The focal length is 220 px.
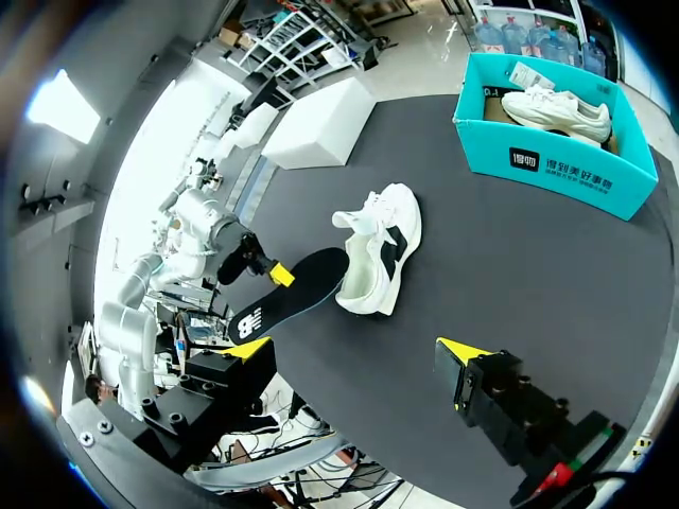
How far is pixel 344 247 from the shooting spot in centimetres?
57.0

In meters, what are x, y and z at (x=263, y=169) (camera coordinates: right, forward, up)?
(-0.498, 1.066, 0.499)

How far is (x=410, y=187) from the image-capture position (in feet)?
1.64

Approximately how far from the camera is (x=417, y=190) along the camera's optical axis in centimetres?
48.5

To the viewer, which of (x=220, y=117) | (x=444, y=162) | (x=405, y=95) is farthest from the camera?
(x=220, y=117)

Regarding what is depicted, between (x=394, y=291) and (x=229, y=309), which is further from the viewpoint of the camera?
(x=229, y=309)

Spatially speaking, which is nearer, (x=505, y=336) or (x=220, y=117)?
(x=505, y=336)

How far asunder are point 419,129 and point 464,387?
2.068ft

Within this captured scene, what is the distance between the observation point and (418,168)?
1.636 ft

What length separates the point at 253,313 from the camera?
13.73 inches

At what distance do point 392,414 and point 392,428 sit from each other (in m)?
0.04

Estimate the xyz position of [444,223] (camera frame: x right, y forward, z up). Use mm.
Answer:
(182, 429, 78)

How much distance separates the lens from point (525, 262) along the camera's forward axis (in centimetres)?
31.4

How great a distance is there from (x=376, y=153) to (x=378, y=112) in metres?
0.20

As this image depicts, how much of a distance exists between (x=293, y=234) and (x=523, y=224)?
653 mm

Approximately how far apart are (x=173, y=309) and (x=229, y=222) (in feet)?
7.48

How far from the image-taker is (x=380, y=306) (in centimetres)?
43.1

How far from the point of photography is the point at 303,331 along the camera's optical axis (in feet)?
1.91

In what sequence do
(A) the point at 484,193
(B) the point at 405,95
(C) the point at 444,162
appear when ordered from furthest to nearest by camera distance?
1. (B) the point at 405,95
2. (C) the point at 444,162
3. (A) the point at 484,193

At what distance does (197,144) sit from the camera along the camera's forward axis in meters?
2.72

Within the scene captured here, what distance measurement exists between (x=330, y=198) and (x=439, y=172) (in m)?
0.33

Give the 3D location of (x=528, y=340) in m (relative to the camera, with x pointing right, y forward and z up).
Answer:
(0.296, 0.277, -0.137)

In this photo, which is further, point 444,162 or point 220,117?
point 220,117
